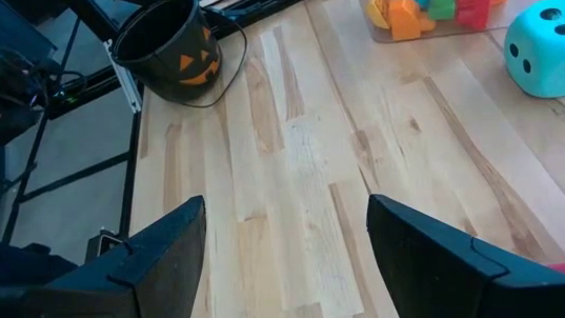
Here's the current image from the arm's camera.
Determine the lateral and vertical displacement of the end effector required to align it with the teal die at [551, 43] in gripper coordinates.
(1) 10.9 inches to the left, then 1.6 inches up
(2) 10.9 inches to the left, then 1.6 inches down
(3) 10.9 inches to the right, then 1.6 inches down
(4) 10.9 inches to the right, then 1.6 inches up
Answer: 4
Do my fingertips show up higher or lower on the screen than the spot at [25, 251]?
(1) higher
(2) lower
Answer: 1
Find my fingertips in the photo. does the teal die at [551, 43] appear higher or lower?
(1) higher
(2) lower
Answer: 1
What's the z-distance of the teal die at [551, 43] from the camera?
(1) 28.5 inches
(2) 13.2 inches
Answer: 2
